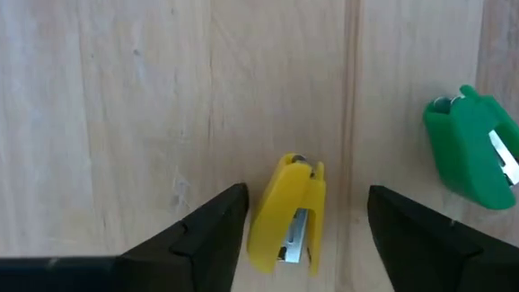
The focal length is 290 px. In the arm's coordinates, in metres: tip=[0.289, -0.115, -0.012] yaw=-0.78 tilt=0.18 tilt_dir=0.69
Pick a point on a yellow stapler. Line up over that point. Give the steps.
Yellow stapler: at (290, 214)
Going straight down, the gripper lands at: (303, 193)
Offset right in the image ≈ -0.006 m
Offset up in the image ≈ -0.001 m
Image right, in the arm's axes = (cos(yaw), sin(yaw)) = (cos(-0.78), sin(-0.78)) = (0.711, -0.703)
Image up, in the arm's axes = (-sin(yaw), cos(yaw)) = (0.703, 0.711)
Move = offset right · image right + offset up · image up = -0.006 · (0.711, -0.703) + (-0.001) · (0.703, 0.711) = (-0.005, 0.004) m
New position = tip + move = (0.289, -0.115) + (-0.005, 0.004) = (0.284, -0.111) m
Distance to move = √((-0.005)² + 0.004²) = 0.006 m
Lined up before moving (within 0.02 m)? 0.006 < 0.02, so yes
